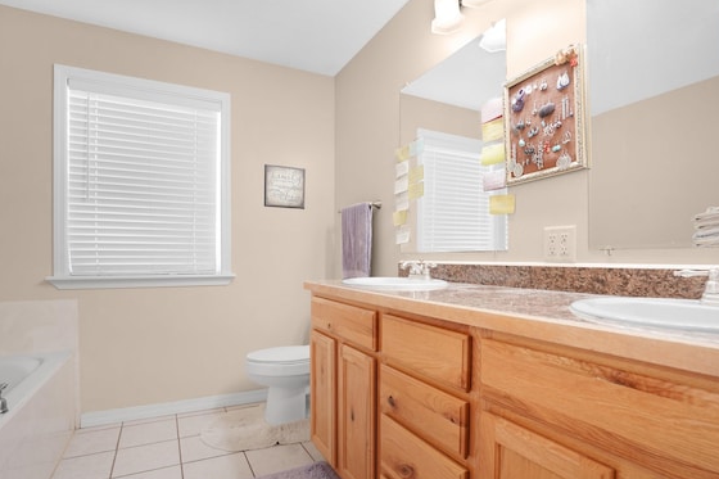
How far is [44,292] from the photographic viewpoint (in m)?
2.18

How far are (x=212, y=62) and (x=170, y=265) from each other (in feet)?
4.50

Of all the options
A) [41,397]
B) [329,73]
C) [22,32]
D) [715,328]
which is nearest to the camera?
[715,328]

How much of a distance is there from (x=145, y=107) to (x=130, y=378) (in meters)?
1.69

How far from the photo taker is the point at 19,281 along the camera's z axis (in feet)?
6.98

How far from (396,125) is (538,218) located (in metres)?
1.09

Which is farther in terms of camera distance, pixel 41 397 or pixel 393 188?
pixel 393 188

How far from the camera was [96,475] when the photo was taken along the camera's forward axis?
5.67 feet

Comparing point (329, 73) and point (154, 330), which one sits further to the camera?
point (329, 73)

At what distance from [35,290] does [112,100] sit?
3.91 feet

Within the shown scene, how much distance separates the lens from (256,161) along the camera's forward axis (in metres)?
2.71

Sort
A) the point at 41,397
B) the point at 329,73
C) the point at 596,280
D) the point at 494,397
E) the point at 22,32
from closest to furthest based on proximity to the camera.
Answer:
1. the point at 494,397
2. the point at 596,280
3. the point at 41,397
4. the point at 22,32
5. the point at 329,73

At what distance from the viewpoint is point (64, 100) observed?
2.25 metres

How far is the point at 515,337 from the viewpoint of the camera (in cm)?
77

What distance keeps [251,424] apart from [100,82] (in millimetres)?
2214

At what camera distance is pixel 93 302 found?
228 centimetres

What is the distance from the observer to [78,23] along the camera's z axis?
2.29 meters

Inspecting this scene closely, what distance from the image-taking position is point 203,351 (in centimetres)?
254

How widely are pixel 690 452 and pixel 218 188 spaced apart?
103 inches

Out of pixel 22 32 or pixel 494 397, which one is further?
pixel 22 32

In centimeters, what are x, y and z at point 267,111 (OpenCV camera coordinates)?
(-65, -90, 276)

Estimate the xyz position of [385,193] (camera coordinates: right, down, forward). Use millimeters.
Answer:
(158, -274, 2317)

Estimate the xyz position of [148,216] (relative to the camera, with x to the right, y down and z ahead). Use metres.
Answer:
(-1.33, -0.14, 2.44)
